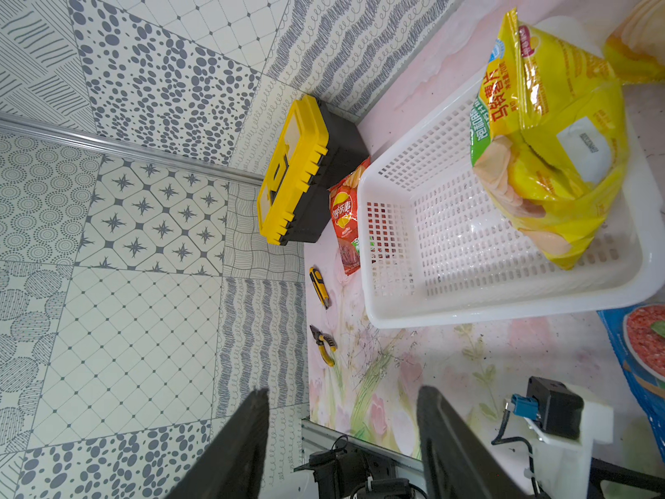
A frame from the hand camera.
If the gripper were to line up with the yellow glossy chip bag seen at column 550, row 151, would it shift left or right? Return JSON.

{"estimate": "right"}

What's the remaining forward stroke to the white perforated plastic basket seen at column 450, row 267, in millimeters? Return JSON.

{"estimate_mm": 330}

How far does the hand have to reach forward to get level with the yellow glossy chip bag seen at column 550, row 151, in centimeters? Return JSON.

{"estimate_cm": 14.6}

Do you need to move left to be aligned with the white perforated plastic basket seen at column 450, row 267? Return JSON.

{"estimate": false}

